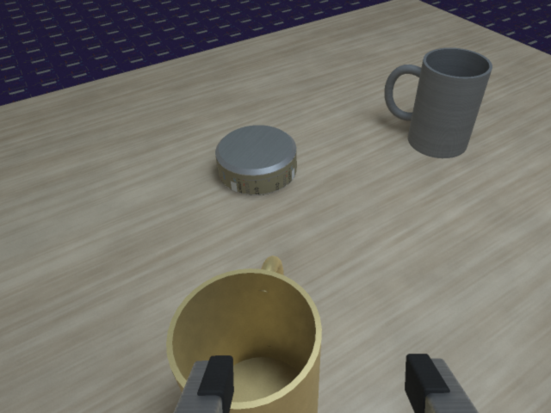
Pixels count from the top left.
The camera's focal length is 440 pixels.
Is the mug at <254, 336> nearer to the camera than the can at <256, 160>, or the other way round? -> I'd say the mug.
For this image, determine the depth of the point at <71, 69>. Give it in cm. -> Somewhere near 245.9 cm.
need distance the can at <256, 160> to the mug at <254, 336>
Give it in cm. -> 19.4 cm
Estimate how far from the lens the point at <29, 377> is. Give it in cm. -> The camera is 32.8 cm from the point at <29, 377>.
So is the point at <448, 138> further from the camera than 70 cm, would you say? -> no
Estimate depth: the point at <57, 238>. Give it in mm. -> It's 426 mm away.
